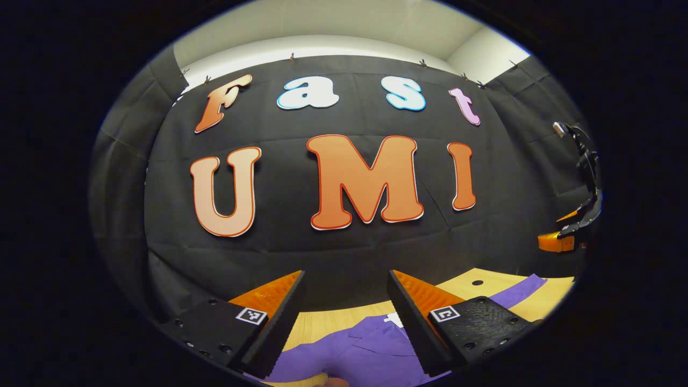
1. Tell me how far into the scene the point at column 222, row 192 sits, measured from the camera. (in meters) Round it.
0.51 m
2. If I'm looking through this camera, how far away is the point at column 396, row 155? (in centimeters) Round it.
57 cm
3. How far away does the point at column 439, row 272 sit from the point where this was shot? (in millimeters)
565 mm
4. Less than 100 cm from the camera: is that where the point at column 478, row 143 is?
yes
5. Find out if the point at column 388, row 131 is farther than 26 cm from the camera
yes
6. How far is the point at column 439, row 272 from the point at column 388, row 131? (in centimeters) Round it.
67 cm
